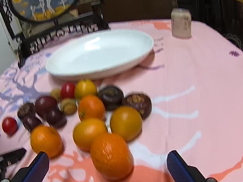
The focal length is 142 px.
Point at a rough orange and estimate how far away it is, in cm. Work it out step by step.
Location: (111, 156)
Edges: (93, 164), (129, 149)
Size in pixels = √((129 − 93)² + (164 − 149)²) = 39 px
Physical size ≈ 3.3 cm
Distance = focal length × physical size / size in pixels = 142 × 3.3 / 39 = 12.0 cm
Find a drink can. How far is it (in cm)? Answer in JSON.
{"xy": [181, 23], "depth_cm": 31.4}
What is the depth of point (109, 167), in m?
0.11
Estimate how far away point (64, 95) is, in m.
0.22
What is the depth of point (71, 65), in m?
0.33
